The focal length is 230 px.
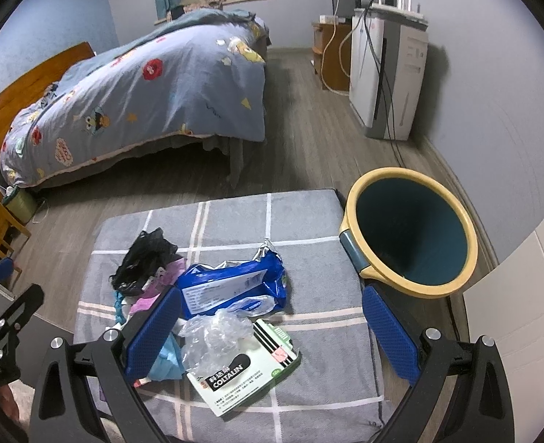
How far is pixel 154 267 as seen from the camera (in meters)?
0.251

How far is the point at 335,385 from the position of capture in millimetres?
212

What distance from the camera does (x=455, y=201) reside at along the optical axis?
0.328 metres

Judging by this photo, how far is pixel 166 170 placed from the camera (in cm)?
88.8

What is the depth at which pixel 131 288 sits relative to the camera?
0.228 meters

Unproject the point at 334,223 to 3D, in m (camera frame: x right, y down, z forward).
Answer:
(0.102, 0.003, 0.360)

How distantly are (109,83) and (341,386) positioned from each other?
1.010 metres

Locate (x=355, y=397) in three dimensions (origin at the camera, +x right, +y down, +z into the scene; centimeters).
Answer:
(10.2, 21.3, 19.6)

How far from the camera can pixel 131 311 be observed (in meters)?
0.222

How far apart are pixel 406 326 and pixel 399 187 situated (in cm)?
40.8

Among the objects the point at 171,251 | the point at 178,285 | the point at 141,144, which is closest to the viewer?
the point at 178,285

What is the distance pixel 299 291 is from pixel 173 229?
10.01 inches

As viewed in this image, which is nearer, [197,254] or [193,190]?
[197,254]

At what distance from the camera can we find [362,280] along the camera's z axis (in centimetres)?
29.6

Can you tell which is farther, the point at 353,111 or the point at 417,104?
the point at 353,111

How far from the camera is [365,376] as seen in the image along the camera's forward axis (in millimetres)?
211

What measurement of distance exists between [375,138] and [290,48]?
8.056 ft

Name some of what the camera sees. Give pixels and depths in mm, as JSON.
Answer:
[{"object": "blue wrapper", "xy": [234, 287], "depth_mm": 275}, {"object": "white-and-green COLTALIN box", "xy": [245, 378], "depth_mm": 216}, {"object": "crumpled black bag", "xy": [147, 258], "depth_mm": 253}, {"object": "yellow-rimmed teal bin", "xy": [413, 236], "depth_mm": 456}, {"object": "grey cushion", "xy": [311, 221], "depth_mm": 369}, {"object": "wood-plank floor", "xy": [304, 108], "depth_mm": 1147}]
